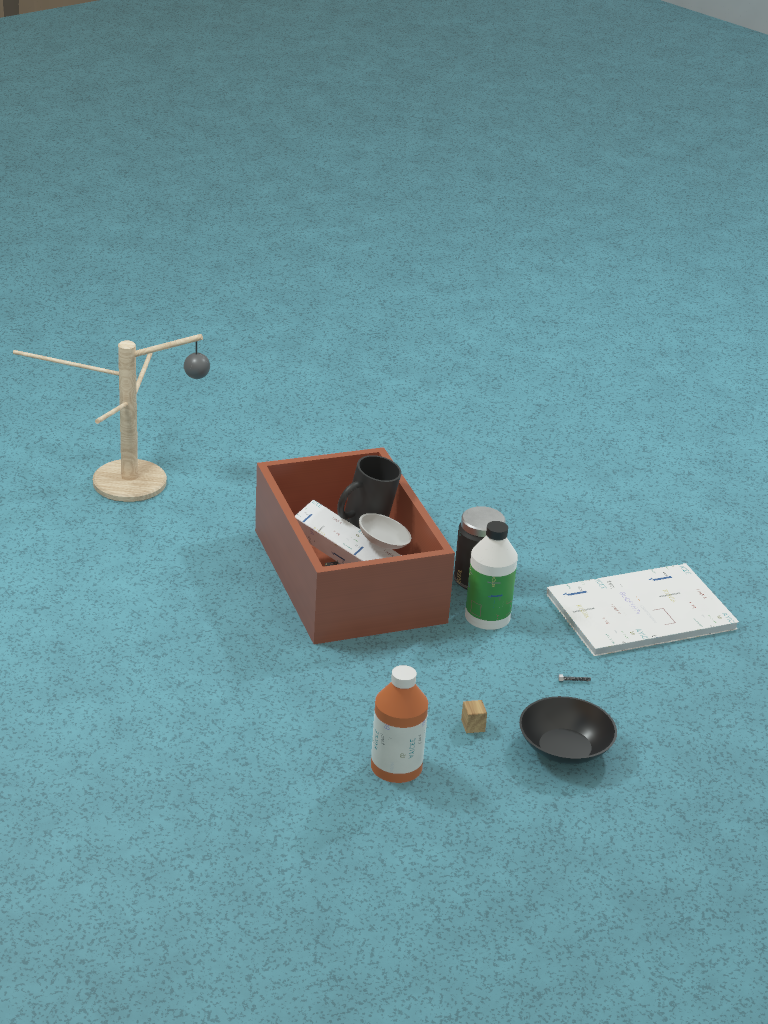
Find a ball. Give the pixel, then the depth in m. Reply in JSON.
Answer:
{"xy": [196, 366], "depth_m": 2.617}

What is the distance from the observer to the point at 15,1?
478.5 cm

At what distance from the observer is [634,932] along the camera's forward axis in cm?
200.1

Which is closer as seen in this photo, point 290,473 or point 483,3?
point 290,473

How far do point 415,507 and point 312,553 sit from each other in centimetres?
19.7

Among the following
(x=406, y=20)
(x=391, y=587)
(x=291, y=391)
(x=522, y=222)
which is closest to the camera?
(x=391, y=587)

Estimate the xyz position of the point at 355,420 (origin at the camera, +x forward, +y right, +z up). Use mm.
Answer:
(2980, -48, 155)

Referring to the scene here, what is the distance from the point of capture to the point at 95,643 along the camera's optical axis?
7.888ft

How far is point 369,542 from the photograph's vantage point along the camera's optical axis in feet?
8.220

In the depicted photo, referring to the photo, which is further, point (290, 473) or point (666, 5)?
point (666, 5)

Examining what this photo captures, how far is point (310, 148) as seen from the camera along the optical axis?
406.7 centimetres

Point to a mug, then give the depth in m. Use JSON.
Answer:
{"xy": [370, 489], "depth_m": 2.511}

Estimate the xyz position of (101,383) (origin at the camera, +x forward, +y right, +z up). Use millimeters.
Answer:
(3039, -489, 222)

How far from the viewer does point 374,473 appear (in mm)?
2569

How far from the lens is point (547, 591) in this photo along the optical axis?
256.6cm

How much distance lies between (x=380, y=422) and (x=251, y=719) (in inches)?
32.66

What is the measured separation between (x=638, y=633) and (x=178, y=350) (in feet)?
3.615

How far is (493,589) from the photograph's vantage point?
245.0cm

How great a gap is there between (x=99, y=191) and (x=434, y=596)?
1686 millimetres
